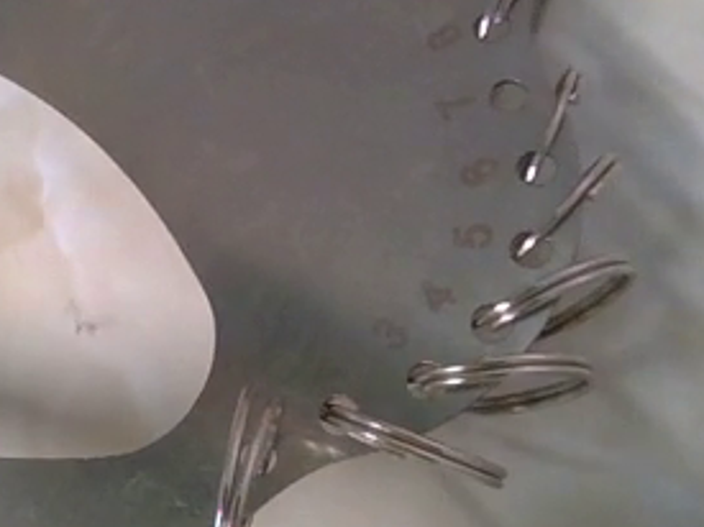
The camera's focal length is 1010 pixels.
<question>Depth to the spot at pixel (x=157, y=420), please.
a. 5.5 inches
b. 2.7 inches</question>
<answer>a.</answer>
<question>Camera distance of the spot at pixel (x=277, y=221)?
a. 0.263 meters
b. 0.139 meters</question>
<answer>b.</answer>
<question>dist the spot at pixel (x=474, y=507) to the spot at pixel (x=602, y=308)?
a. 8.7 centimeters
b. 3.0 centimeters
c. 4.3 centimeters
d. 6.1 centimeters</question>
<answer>b.</answer>
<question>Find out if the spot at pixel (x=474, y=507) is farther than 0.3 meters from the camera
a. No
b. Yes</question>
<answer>a.</answer>
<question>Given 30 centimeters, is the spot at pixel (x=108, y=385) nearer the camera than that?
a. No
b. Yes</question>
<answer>b.</answer>
